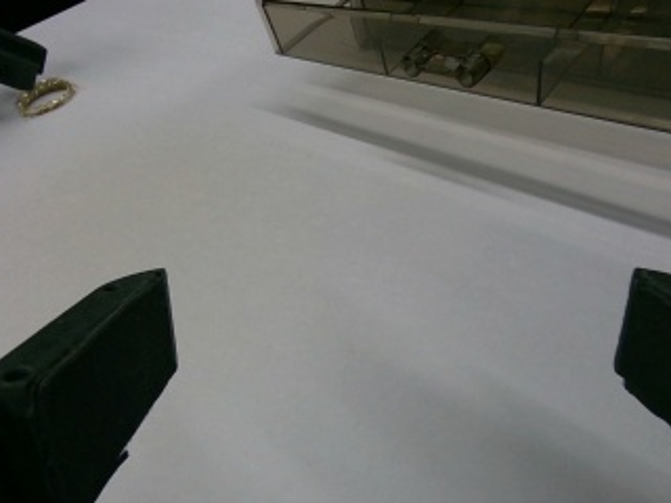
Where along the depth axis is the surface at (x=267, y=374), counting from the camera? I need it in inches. Approximately 6in
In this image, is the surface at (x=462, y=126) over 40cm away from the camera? No
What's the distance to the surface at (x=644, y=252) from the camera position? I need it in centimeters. Approximately 15cm
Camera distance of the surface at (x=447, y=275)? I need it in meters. Approximately 0.16m
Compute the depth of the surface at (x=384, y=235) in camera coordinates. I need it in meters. Approximately 0.18m
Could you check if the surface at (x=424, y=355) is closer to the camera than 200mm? Yes
